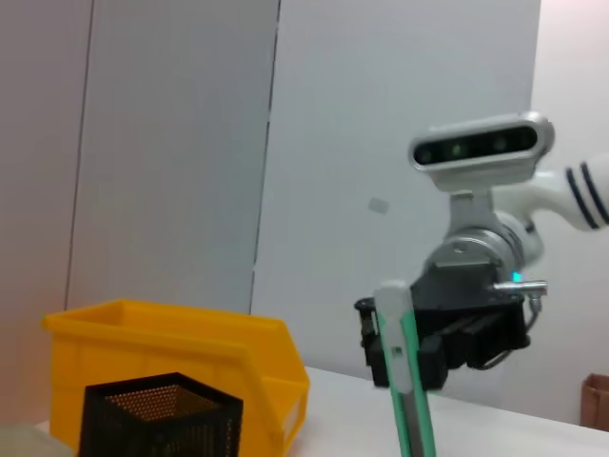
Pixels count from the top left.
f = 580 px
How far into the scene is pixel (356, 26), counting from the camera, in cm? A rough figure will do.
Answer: 89 cm
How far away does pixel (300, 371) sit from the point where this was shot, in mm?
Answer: 585 mm
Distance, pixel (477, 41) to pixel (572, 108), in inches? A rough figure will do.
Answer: 67 in
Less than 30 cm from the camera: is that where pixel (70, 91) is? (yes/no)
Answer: no
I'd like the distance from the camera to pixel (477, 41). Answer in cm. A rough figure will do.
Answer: 84 cm
